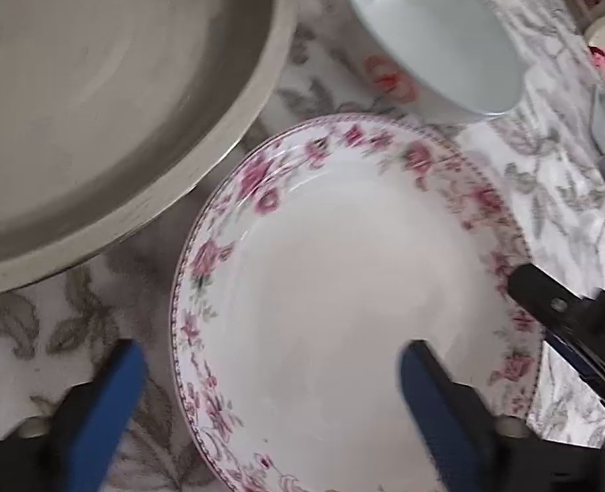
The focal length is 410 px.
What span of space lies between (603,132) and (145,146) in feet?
1.342

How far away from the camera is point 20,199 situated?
116 millimetres

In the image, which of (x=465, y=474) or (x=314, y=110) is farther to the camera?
(x=314, y=110)

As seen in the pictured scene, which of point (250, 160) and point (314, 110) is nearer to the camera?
point (250, 160)

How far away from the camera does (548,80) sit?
0.296 metres

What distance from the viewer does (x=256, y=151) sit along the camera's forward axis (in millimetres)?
146

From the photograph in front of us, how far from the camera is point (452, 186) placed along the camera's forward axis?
0.196 m

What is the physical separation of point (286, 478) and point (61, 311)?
10.8 cm

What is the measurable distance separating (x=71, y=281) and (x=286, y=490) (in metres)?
0.116

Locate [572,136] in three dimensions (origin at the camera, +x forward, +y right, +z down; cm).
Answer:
(28.3, 23.2, -9.1)

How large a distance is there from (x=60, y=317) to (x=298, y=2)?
209 mm

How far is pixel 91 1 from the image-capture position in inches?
5.47

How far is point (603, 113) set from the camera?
1.084 feet

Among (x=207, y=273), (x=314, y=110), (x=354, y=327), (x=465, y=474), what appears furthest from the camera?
(x=314, y=110)

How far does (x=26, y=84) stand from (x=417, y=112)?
17.2 cm

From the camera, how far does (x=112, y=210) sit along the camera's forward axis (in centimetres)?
9.6

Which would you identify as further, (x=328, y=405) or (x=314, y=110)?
(x=314, y=110)

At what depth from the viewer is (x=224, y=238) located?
15.0 cm

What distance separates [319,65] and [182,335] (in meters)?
0.155

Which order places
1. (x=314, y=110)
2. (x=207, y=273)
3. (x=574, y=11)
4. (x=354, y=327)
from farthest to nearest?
1. (x=574, y=11)
2. (x=314, y=110)
3. (x=354, y=327)
4. (x=207, y=273)

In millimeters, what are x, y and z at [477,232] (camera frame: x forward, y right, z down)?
(201, 92, -7)

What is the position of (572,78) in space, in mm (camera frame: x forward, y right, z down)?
(322, 278, -165)

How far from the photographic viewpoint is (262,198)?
0.162m
